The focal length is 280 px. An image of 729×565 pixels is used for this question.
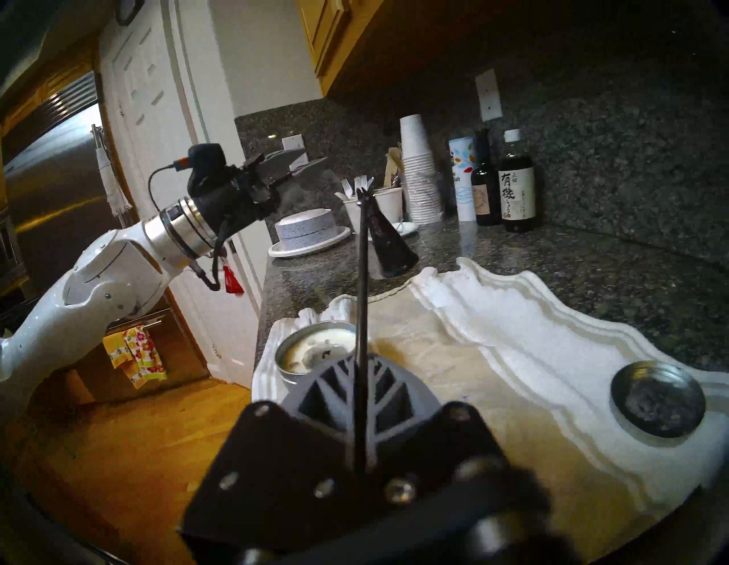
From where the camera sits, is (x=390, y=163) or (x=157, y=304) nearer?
(x=390, y=163)

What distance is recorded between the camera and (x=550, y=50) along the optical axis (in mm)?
395

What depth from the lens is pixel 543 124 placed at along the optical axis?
0.487 metres

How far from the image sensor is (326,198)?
99.4 cm

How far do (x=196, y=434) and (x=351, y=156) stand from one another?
160.5 cm

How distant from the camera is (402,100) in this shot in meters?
0.946

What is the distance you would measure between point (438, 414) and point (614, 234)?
56.7cm

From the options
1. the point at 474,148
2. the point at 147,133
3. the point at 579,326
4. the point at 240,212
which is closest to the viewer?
the point at 579,326

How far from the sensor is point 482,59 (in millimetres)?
551

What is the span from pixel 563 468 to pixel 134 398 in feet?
8.121

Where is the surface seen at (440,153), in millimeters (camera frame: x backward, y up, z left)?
(-854, 406, -257)

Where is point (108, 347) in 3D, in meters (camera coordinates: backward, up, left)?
(-1.520, -0.430, 1.612)

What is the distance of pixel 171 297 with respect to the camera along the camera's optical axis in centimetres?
160.2

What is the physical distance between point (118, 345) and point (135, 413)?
1.649ft

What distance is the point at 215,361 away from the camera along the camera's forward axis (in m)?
1.721

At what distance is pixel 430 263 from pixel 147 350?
6.243 ft

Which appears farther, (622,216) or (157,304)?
(157,304)

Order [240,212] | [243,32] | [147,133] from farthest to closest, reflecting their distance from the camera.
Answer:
[147,133] → [243,32] → [240,212]

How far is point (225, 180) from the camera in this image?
0.315 m

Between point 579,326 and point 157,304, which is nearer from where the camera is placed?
point 579,326

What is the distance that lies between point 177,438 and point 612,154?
205.4 centimetres

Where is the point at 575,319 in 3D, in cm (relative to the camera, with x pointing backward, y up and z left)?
(-26.6, -4.1, -22.7)

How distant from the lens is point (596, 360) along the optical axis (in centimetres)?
20.8
